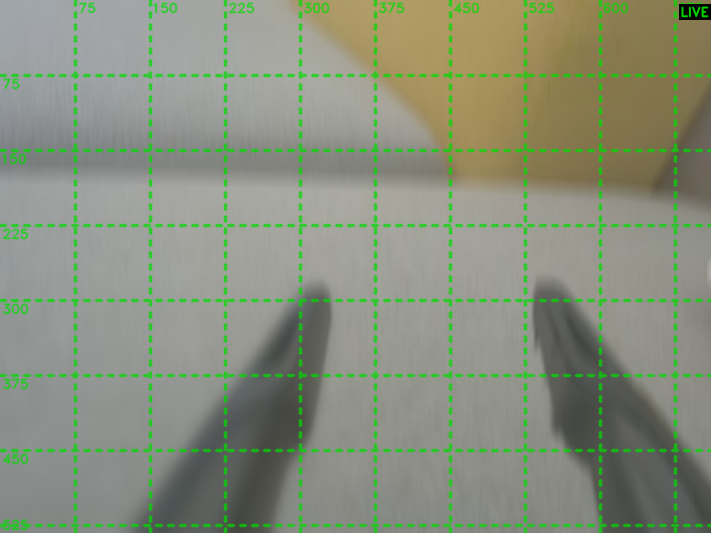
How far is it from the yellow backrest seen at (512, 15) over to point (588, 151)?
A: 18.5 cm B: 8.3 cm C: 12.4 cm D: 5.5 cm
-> A: 18.5 cm
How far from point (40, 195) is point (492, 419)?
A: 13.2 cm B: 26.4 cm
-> B: 26.4 cm
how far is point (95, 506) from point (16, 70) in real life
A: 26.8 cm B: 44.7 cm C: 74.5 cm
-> B: 44.7 cm
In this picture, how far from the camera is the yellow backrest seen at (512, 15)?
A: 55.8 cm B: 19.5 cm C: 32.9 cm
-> A: 55.8 cm
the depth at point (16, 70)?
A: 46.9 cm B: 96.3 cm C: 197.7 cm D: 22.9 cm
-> A: 46.9 cm
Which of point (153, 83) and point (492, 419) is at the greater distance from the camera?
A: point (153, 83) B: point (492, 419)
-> A: point (153, 83)
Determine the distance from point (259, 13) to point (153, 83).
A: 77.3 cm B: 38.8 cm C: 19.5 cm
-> B: 38.8 cm
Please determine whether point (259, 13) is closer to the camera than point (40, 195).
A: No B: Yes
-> A: No
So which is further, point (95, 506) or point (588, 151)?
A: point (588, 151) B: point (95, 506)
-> A: point (588, 151)
